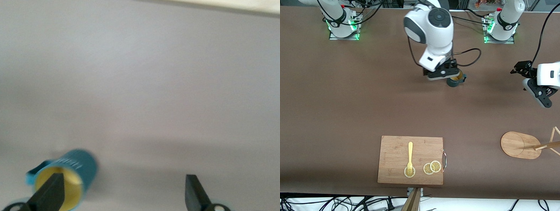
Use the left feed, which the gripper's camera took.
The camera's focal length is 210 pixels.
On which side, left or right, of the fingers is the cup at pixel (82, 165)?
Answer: left
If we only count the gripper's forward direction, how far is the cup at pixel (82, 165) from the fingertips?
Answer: around 0.182 m
